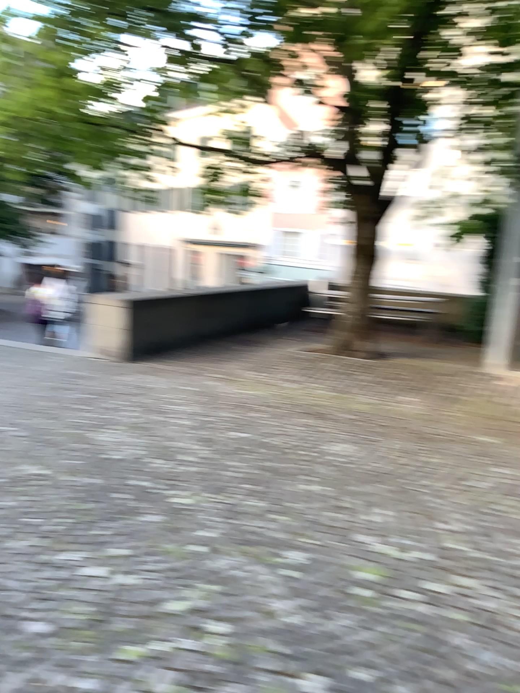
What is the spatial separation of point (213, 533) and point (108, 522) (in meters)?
0.54

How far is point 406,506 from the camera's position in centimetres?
313

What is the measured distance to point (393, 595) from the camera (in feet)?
7.37

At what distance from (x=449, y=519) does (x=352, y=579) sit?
854 mm

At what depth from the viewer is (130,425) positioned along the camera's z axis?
470cm

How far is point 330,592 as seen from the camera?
226 centimetres

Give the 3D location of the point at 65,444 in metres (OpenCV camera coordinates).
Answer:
(-1.40, 0.76, 4.15)

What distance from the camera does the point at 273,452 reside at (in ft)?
13.3

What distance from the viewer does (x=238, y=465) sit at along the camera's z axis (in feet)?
12.4

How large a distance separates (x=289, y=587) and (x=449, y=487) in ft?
5.04

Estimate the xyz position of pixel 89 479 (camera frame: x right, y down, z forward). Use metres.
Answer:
(-1.02, 0.85, 3.46)

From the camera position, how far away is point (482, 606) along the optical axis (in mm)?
2186

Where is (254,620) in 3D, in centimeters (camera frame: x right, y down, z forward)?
(-2, 101, 207)

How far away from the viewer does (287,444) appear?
426cm

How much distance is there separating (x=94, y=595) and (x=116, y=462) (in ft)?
5.27

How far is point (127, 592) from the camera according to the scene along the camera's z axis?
87.8 inches

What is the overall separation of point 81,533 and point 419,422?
10.3ft
